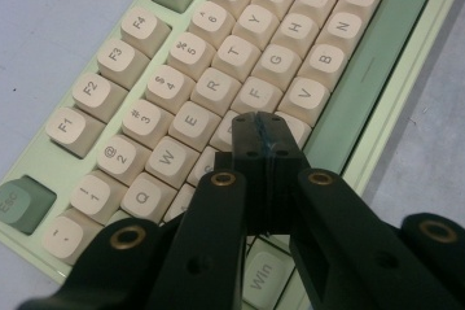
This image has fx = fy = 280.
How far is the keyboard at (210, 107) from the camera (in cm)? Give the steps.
Actual size ≈ 20.0 cm
Edges: (13, 166), (433, 41)
Apparent size = √((433 - 13)² + (166 - 41)²) = 438 px
Distance from the camera = focal length × actual size / apparent size = 280 × 20.0 / 438 = 12.8 cm
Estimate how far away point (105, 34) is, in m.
0.18
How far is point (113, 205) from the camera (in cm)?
11.5
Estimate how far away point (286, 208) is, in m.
0.09
